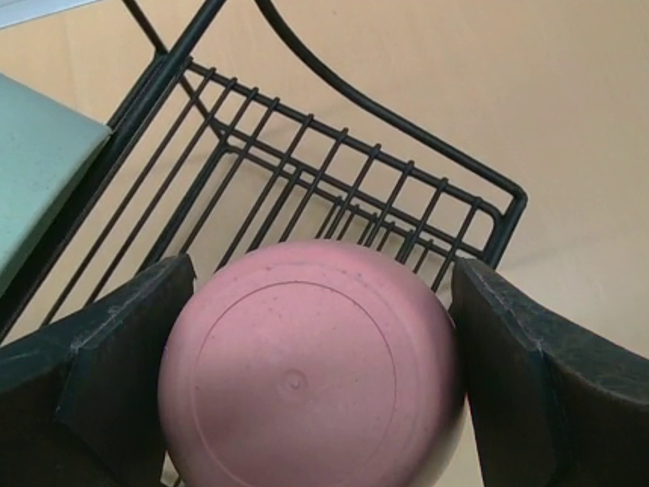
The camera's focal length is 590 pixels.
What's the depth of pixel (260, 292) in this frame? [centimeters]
11.4 cm.
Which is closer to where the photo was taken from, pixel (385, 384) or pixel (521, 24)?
Pixel (385, 384).
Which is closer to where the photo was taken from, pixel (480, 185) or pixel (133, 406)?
Pixel (133, 406).
